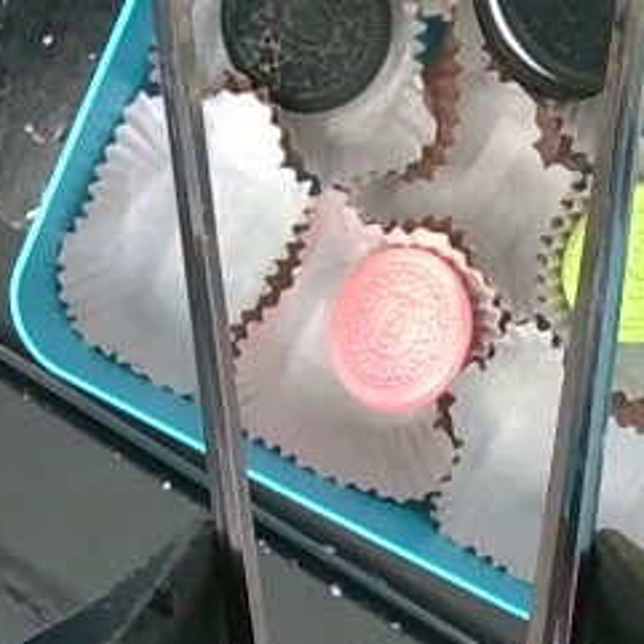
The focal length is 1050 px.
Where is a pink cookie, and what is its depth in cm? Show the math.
Location: (399, 327)
Opposite edges: (363, 404), (437, 256)
Size in the image = √((437 - 363)² + (404 - 256)²) = 165 px
Physical size ≈ 4.5 cm
Depth = focal length × physical size / size in the image = 1050 × 4.5 / 165 = 28.6 cm
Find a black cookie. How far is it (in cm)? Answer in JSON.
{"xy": [305, 12], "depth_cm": 27.3}
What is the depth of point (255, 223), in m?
0.282
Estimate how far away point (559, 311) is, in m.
0.281
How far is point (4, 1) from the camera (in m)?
0.295
